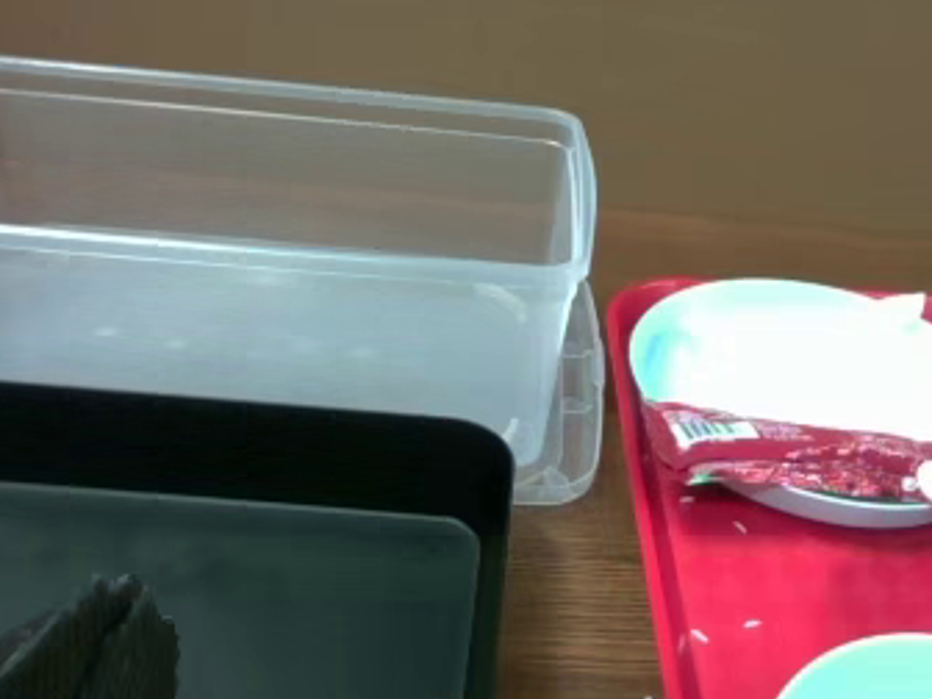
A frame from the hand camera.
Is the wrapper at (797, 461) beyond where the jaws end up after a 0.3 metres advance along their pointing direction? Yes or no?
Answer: no
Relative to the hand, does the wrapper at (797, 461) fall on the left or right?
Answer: right
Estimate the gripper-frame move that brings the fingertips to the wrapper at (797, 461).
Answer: right: 0.076 metres, down: 0.138 metres and forward: 0.219 metres
